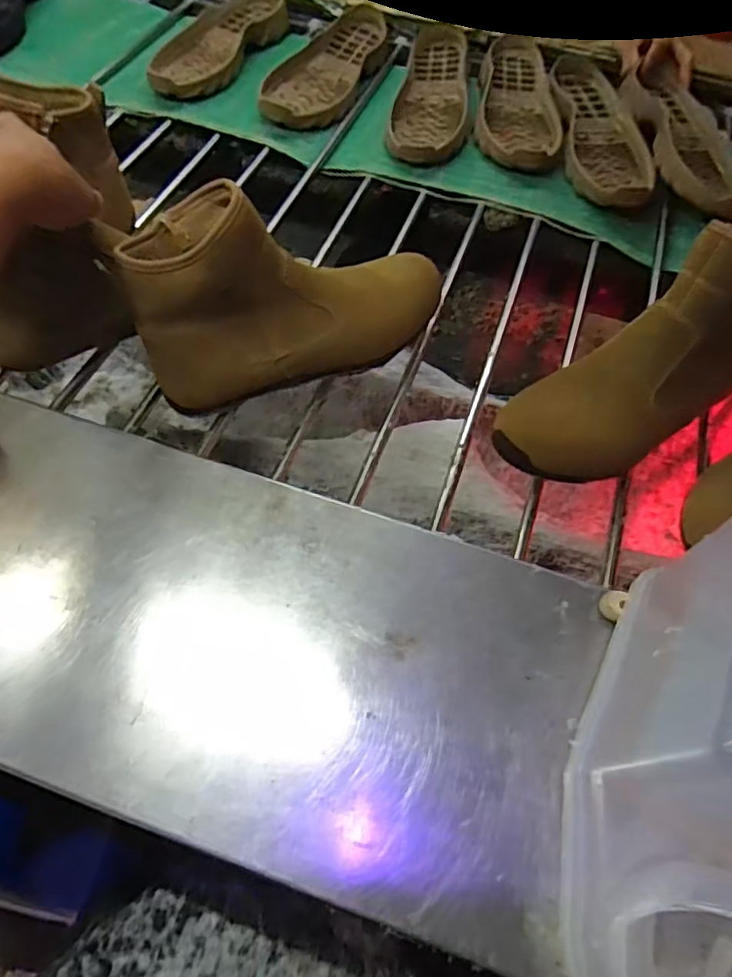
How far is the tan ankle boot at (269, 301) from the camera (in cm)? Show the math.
Edges: (144, 348), (437, 267)
True size ~ 25.9 cm
Size in the image = sqrt((437 - 144)**2 + (348 - 267)**2) = 304 px
Focal length ~ 600 px
Distance from the camera = focal length * true size / size in the image = 600 * 25.9 / 304 = 51.1 cm
